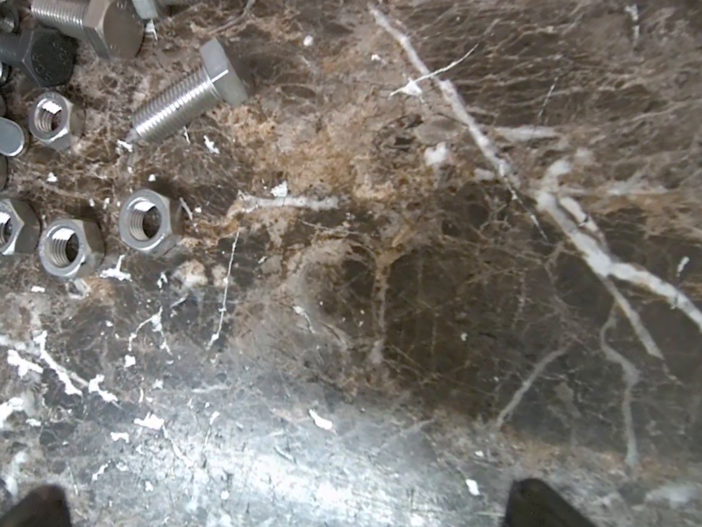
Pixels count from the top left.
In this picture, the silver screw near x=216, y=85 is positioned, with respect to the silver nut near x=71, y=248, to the right.
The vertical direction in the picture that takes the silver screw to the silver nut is down.
